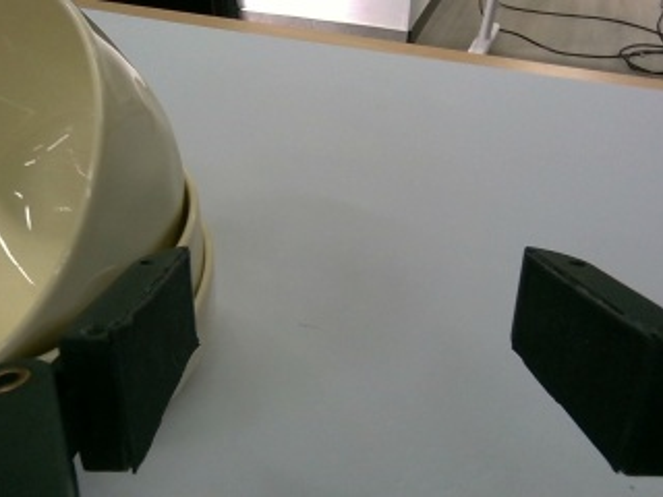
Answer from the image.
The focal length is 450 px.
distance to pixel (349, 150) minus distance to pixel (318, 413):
125mm
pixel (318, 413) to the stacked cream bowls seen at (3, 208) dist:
163mm
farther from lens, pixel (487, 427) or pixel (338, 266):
Pixel (338, 266)
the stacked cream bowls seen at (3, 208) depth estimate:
185mm
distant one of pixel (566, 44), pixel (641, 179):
Pixel (566, 44)
